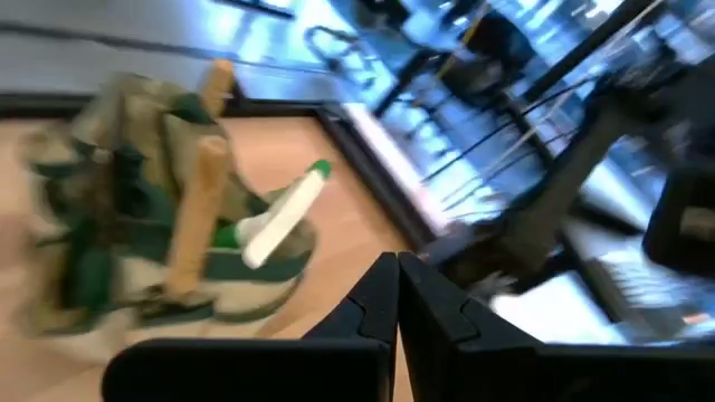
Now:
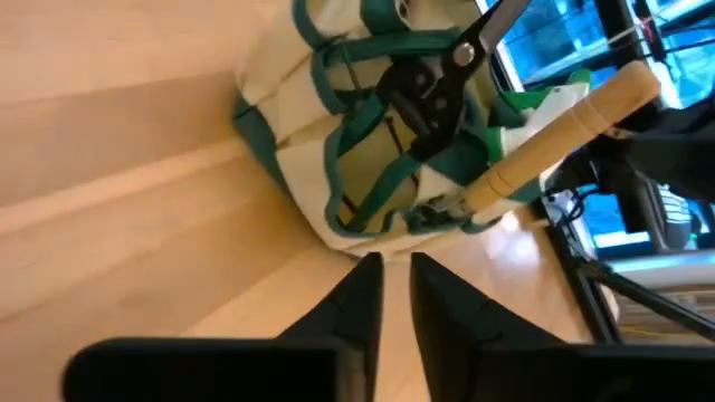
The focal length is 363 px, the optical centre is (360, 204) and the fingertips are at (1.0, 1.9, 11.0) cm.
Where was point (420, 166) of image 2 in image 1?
[126, 261]
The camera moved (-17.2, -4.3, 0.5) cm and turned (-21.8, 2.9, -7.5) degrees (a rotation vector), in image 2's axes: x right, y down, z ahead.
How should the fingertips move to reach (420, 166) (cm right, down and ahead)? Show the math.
In image 1: (126, 261)
Lens distortion: small
Corrected for the turn = (126, 261) rotated by (21.8, -2.9, 7.5) degrees = (95, 86)
Parallax in x = 95 - 420 = -325 px
Pixels from centre = 95 - 360 = -265 px
Depth = (focal length × move right - pixels from centre × move ahead) / parallax = (363 × (-17.2) - (-265) × 0.5) / (-325) = (-6243.6 - (-132.5)) / (-325) = -6111.1 / (-325) = 18.8 cm
Right of the camera = (x - centre x) × depth / focal length = (420 - 360) × 18.8 / 363 = 3.1 cm
Down from the camera = (y - centre y) × depth / focal length = (166 - 204) × 18.8 / 363 = -2.0 cm
From the fingertips = (right, down, depth) - fingertips = (3.1, -2.0, 18.8) - (1.0, 1.9, 11.0) = (2.1, -3.9, 7.8) cm
Between the fingers? no
